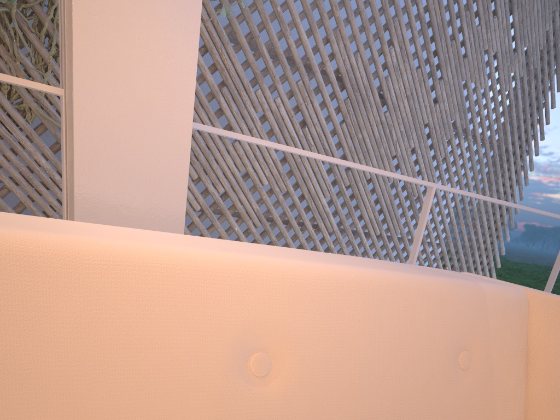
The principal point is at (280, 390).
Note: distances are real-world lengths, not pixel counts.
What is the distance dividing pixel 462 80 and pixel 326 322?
339cm

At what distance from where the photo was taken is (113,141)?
58 centimetres

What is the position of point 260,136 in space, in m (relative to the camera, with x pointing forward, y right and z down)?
(2.30, -0.10, -1.30)

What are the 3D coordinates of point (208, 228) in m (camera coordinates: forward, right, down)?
(2.41, -0.38, -0.87)

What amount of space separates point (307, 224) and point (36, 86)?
7.25 feet

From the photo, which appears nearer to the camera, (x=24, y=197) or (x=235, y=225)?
(x=24, y=197)

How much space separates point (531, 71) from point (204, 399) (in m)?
4.13

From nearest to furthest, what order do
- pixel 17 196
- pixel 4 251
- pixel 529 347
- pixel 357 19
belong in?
pixel 4 251, pixel 529 347, pixel 17 196, pixel 357 19

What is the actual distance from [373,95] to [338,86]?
27cm

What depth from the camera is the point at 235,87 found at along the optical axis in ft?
7.05

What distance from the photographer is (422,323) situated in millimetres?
435

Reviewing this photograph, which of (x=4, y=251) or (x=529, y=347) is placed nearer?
(x=4, y=251)

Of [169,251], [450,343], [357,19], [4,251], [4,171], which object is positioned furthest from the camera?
[357,19]

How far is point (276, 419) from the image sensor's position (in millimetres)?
363

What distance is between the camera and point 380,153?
2777 millimetres

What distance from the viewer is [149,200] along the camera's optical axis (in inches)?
24.7

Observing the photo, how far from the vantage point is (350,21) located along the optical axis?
91.8 inches

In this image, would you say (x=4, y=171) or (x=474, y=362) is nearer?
(x=474, y=362)

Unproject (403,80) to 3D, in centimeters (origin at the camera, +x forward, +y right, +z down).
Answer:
(265, 73, -183)

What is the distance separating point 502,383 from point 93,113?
0.59 metres

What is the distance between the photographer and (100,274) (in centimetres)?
29

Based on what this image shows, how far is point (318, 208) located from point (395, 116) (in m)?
0.73

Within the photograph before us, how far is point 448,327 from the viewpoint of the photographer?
1.49 feet
